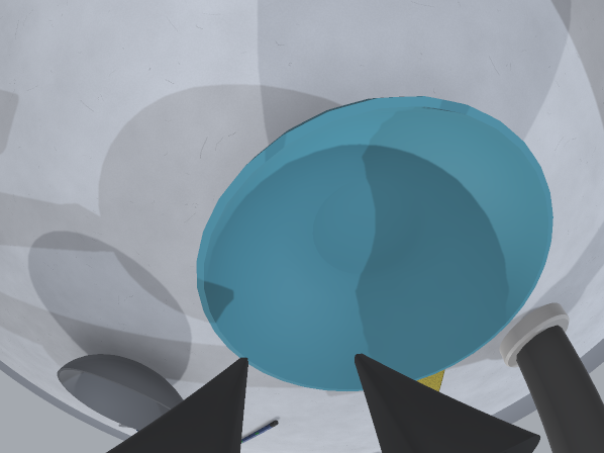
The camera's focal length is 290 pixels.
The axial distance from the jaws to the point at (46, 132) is 0.055 meters.
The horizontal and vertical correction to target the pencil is 0.036 meters to the left and 0.285 meters down.
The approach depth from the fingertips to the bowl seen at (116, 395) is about 0.169 meters.
